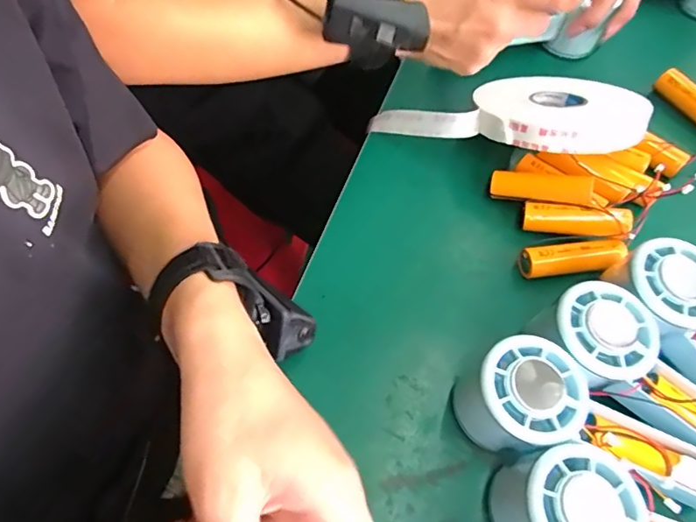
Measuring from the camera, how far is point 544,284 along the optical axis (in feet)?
1.206

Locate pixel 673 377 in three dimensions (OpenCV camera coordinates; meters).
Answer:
(0.189, 0.068, 0.297)

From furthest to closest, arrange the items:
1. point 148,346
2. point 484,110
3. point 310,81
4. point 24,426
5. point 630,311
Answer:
point 310,81 > point 484,110 > point 148,346 > point 630,311 > point 24,426

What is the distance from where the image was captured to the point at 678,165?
409 mm

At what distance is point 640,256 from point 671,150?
0.509 feet

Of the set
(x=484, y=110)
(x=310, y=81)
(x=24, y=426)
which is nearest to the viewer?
(x=24, y=426)

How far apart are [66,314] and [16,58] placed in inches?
4.69

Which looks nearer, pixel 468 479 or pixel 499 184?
pixel 468 479

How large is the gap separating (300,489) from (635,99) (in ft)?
1.243

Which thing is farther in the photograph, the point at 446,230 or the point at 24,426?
the point at 446,230

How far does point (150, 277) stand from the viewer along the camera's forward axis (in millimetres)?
296

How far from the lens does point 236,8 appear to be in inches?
13.91

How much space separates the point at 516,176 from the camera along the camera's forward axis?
385mm

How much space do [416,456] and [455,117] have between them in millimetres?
243

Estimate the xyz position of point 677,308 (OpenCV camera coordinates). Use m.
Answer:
(0.192, 0.028, 0.298)

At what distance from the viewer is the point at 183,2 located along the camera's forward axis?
0.350 m

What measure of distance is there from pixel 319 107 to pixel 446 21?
0.809 feet

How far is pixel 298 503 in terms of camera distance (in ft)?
0.659

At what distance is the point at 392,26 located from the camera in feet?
1.101

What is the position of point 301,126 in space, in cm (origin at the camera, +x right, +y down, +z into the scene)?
(-5.7, -16.3, 59.9)

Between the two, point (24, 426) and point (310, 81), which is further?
point (310, 81)

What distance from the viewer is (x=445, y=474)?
0.987ft

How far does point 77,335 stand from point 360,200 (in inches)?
9.55
